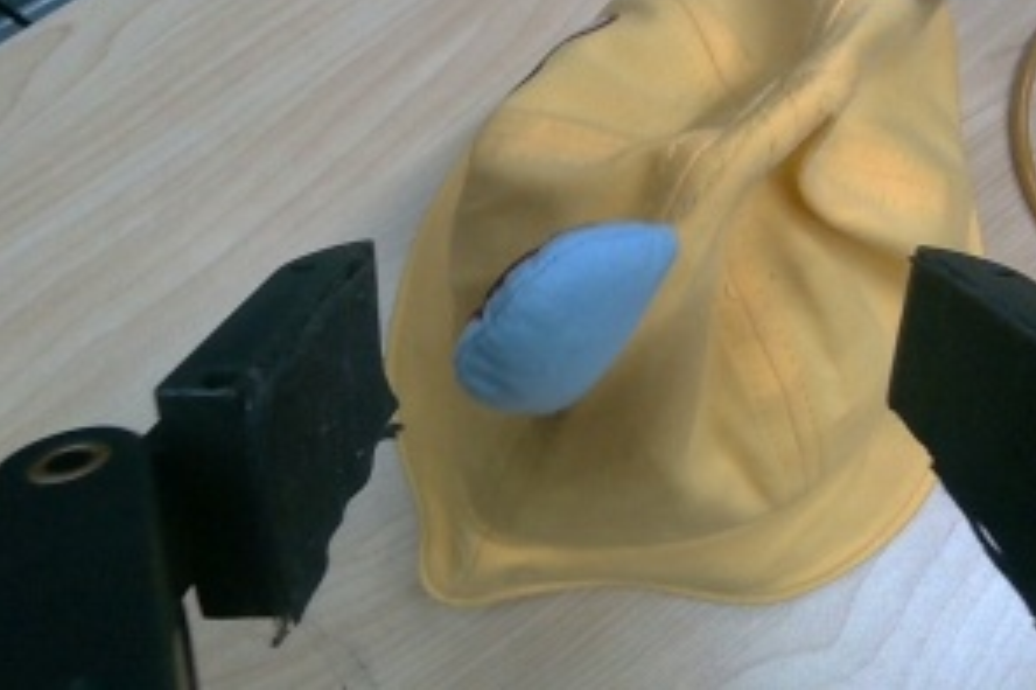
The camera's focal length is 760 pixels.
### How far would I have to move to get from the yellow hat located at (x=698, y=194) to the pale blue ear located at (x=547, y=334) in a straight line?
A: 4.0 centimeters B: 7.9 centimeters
A

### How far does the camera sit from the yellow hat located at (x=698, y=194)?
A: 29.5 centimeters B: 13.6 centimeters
B

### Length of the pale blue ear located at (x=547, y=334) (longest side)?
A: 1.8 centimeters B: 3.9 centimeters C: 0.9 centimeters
B

